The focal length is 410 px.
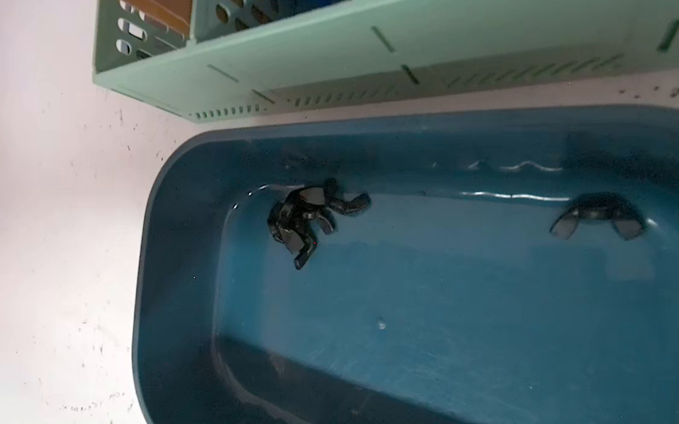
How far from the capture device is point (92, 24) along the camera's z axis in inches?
14.60

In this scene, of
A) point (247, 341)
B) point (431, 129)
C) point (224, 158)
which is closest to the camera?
point (431, 129)

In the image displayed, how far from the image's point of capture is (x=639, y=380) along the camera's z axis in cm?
18.6

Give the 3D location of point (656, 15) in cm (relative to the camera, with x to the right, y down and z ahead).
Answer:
(9.4, -5.6, 16.1)

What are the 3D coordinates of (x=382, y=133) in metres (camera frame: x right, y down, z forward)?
(0.015, -0.029, 0.179)

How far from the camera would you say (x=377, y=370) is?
22.5 cm

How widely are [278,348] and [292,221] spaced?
0.07 metres

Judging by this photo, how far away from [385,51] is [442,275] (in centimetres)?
10.2

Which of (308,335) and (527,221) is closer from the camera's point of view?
(527,221)

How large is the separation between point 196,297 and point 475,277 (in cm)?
16.6

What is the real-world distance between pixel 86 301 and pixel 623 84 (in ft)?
1.30

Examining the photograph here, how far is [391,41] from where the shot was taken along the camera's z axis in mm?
176

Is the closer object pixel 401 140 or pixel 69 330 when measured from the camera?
pixel 401 140

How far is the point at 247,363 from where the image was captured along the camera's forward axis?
0.843ft

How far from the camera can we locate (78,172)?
36.2cm

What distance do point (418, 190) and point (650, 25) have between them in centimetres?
9.5

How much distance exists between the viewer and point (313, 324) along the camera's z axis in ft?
0.79

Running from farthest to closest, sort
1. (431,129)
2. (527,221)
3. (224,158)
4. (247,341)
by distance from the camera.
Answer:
(247,341), (224,158), (527,221), (431,129)

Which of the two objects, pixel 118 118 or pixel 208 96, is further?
pixel 118 118

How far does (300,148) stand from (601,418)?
162 mm

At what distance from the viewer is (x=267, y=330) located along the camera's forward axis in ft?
0.83

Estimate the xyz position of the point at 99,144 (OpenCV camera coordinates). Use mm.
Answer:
(-228, -62, 350)

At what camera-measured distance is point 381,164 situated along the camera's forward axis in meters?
0.21
